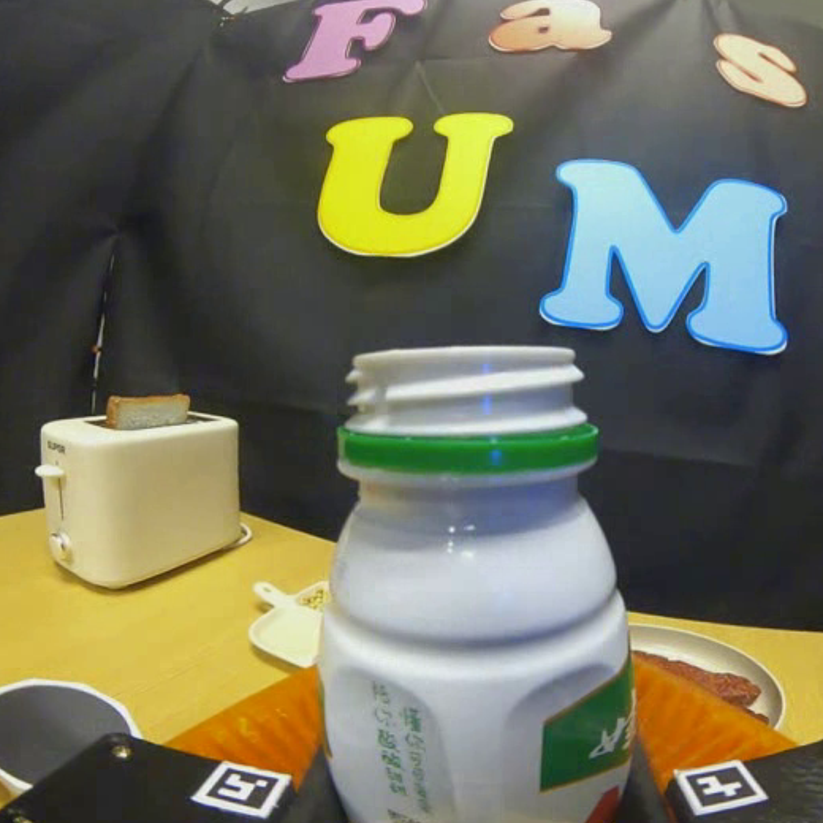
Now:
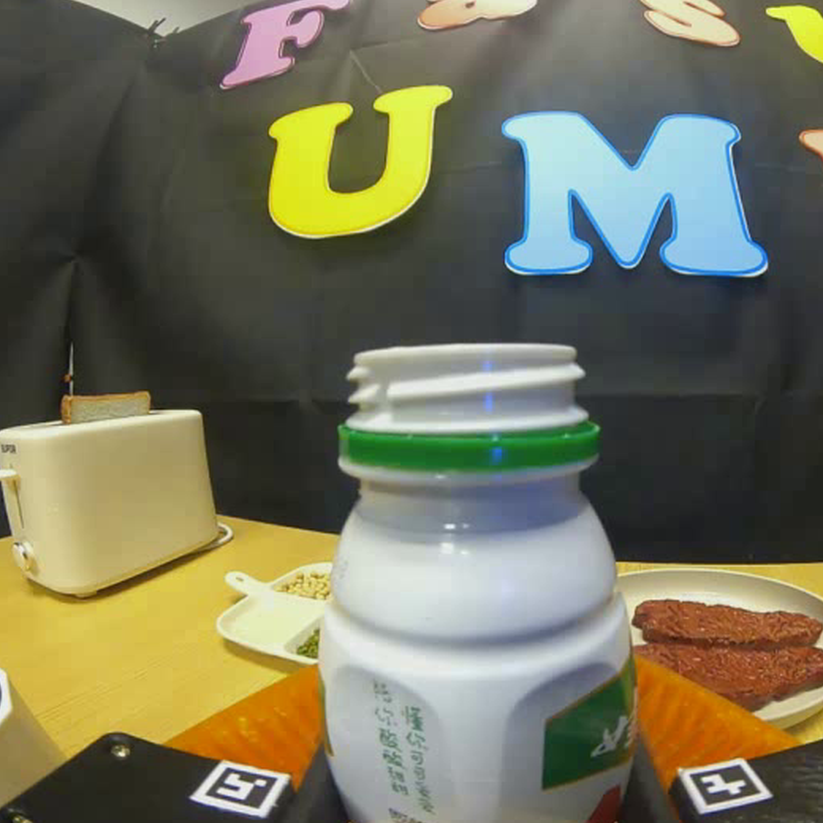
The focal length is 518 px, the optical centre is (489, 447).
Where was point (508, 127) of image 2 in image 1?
[563, 170]
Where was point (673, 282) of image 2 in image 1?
[694, 351]
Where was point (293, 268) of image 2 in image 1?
[335, 281]
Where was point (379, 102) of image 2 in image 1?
[439, 122]
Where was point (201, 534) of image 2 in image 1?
[226, 534]
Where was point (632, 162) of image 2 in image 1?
[676, 224]
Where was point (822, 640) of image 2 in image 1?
[756, 703]
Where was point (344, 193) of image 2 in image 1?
[394, 213]
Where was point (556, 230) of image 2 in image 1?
[593, 284]
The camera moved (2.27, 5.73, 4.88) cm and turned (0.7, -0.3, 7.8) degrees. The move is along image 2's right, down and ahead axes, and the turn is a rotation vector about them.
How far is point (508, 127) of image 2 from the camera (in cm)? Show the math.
Match in image 1: (563, 170)
Lens distortion: too large to triangulate
Depth by eye ~ 57.8 cm
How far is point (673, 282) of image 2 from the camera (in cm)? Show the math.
Match in image 1: (694, 351)
Lens distortion: too large to triangulate
Depth by eye ~ 56.3 cm
